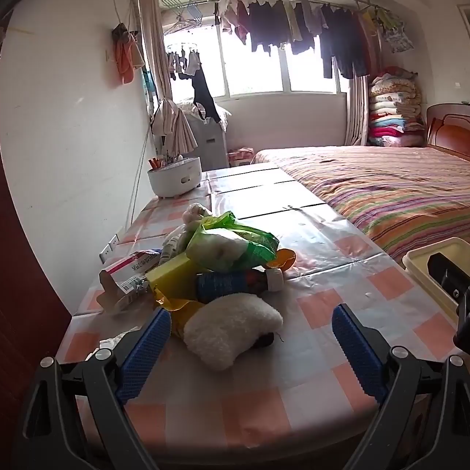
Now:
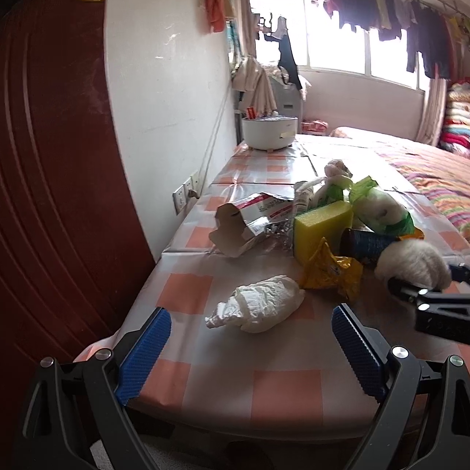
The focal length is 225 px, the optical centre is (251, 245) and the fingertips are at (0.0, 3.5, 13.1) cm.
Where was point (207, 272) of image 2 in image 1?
[97, 329]
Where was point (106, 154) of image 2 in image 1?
[10, 242]
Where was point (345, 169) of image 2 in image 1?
[201, 212]
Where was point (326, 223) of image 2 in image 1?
[168, 275]
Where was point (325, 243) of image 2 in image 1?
[162, 295]
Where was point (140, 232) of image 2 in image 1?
[59, 302]
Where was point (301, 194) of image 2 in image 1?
[165, 247]
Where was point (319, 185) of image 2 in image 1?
[181, 233]
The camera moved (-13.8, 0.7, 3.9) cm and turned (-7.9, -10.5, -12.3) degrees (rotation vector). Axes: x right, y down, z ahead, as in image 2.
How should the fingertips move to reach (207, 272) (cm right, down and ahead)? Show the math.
In image 1: (97, 329)
Lens distortion: too large to triangulate
Depth ~ 26.7 cm
Right of the camera ~ -5.4 cm
Down from the camera ~ 3.2 cm
Offset = (right, down, depth) - fingertips = (-5.4, 3.2, 26.7) - (0.0, 3.5, 13.1) = (-5.4, -0.3, 13.6) cm
Between the fingers? no
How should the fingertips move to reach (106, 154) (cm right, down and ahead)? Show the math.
In image 1: (10, 242)
Lens distortion: too large to triangulate
Depth ~ 22.8 cm
Right of the camera ~ -18.6 cm
Down from the camera ~ -11.8 cm
Offset = (right, down, depth) - fingertips = (-18.6, -11.8, 22.8) - (0.0, 3.5, 13.1) = (-18.6, -15.3, 9.7) cm
Between the fingers? no
